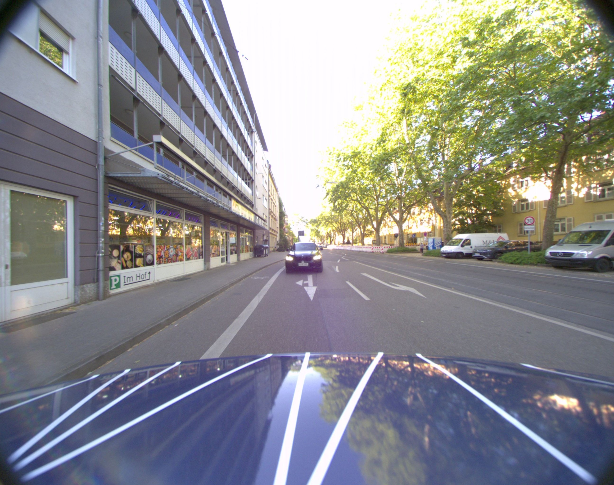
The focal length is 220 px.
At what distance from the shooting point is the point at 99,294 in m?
5.21

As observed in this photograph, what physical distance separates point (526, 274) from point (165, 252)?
16.1 metres

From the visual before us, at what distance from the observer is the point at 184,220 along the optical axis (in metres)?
9.78

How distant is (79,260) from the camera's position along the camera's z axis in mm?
4901

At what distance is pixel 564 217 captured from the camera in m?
22.7

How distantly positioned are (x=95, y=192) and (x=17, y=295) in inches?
99.8

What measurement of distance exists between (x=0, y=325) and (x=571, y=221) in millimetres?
37294

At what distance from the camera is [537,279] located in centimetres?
911

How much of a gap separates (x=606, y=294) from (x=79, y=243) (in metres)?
14.0

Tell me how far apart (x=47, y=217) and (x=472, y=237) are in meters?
25.6

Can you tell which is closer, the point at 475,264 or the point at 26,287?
the point at 26,287

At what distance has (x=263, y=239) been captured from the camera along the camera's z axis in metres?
32.9

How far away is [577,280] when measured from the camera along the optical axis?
8544 millimetres

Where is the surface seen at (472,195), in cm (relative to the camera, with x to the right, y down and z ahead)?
(2203, -660, 2885)

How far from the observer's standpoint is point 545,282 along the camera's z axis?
326 inches

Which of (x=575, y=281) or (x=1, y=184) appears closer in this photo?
(x=1, y=184)

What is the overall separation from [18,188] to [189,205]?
5.28m

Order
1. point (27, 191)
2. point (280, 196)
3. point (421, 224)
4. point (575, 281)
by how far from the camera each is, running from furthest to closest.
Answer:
point (280, 196), point (421, 224), point (575, 281), point (27, 191)

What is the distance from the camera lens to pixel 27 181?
13.0 feet

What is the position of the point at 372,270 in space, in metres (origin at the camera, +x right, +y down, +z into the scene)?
(3.82, 1.52, 12.85)

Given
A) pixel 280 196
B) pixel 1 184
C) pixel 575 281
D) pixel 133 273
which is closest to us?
pixel 1 184

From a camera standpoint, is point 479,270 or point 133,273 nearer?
point 133,273

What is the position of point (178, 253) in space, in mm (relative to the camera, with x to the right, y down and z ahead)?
(-5510, 347, 9186)
